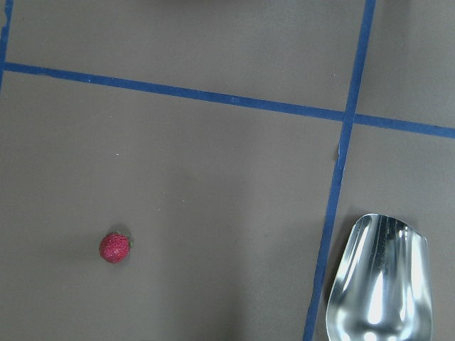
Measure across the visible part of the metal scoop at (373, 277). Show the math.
Actual size ≈ 9.0 cm
Edges: (335, 277), (429, 277)
Size in the image = 429 − 335 = 94 px
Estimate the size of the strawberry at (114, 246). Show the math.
Actual size ≈ 3.1 cm
Edges: (104, 236), (124, 257)
Size in the image = √((124 − 104)² + (257 − 236)²) = 29 px
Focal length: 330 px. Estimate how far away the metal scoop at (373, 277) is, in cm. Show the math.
Depth = focal length × actual size / size in the image = 330 × 9.0 / 94 = 31.6 cm
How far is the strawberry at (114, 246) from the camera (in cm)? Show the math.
Depth = focal length × actual size / size in the image = 330 × 3.1 / 29 = 35.3 cm
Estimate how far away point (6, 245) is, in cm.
38.6
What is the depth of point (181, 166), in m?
0.361
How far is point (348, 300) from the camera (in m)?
0.329
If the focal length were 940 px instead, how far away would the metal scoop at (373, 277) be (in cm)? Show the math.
Depth = focal length × actual size / size in the image = 940 × 9.0 / 94 = 90.0 cm
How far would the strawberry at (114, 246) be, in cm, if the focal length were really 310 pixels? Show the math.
Depth = focal length × actual size / size in the image = 310 × 3.1 / 29 = 33.1 cm
